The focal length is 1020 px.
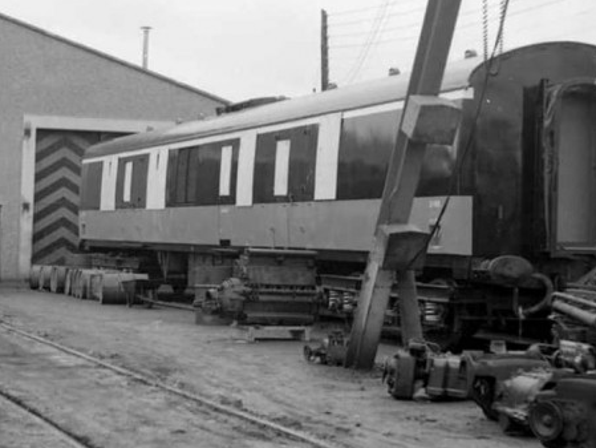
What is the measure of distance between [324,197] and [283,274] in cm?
127

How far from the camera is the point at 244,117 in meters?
17.8

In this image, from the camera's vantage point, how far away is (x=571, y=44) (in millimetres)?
12776

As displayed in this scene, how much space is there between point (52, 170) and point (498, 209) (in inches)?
743

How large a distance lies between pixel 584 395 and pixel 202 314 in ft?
32.2

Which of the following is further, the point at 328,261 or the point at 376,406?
the point at 328,261

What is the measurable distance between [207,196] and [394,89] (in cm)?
596

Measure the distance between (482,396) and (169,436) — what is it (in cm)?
261

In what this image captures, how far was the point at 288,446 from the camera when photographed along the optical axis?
709cm

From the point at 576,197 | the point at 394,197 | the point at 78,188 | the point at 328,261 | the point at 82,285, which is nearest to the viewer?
the point at 394,197

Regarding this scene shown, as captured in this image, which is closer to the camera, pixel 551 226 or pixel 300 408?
pixel 300 408

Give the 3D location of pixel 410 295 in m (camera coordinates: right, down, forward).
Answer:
(1.20, 0.76, 10.90)

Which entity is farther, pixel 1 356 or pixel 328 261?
pixel 328 261

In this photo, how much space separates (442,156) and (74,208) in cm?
1851

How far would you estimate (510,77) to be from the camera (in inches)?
491

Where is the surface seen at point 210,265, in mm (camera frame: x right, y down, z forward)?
(-1648, 772, 19158)

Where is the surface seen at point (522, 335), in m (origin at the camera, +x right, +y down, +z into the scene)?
(2.75, 1.37, 12.69)

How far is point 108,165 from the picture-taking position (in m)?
24.4

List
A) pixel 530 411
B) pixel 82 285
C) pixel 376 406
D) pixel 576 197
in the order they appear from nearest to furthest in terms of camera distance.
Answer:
1. pixel 530 411
2. pixel 376 406
3. pixel 576 197
4. pixel 82 285

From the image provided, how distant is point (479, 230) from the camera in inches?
479

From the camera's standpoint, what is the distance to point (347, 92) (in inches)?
583

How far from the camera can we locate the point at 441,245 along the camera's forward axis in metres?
12.5

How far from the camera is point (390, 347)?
13.8 m
